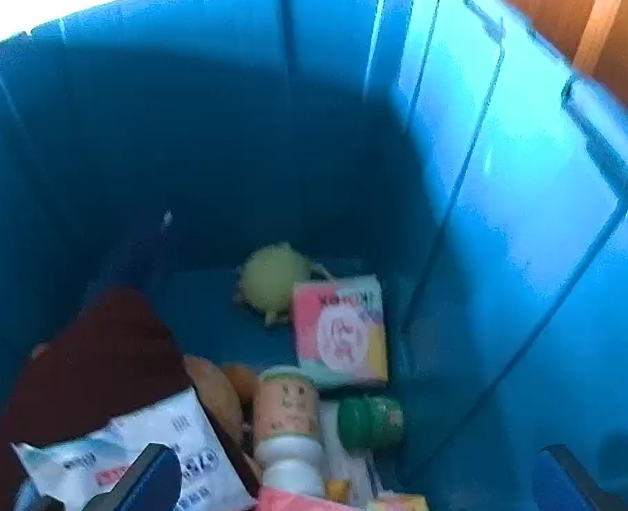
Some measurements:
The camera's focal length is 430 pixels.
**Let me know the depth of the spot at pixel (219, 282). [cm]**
It's roughly 41.6 centimeters from the lens.

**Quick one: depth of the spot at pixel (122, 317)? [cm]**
The spot at pixel (122, 317) sits about 22.6 centimeters away.

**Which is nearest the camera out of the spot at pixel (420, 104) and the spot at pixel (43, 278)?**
The nearer one is the spot at pixel (420, 104).

